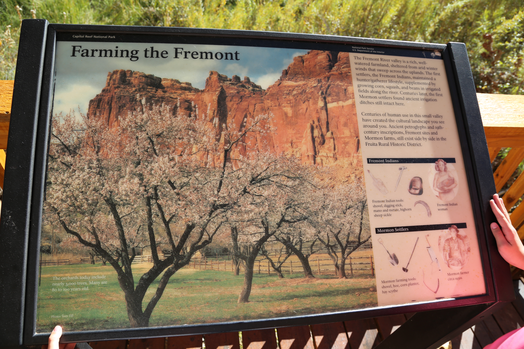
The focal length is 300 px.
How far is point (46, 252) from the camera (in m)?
0.574
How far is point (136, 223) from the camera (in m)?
0.603
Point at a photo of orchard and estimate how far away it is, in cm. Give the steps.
Location: (207, 202)
Edge pixels: (42, 239), (359, 168)
Span in pixels = sqrt((359 - 42)**2 + (239 - 168)**2) = 325 px
Physical span ~ 67.0 cm
Distance = focal length * physical span / span in pixels = 300 * 67.0 / 325 = 61.8 cm
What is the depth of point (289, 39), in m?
0.703
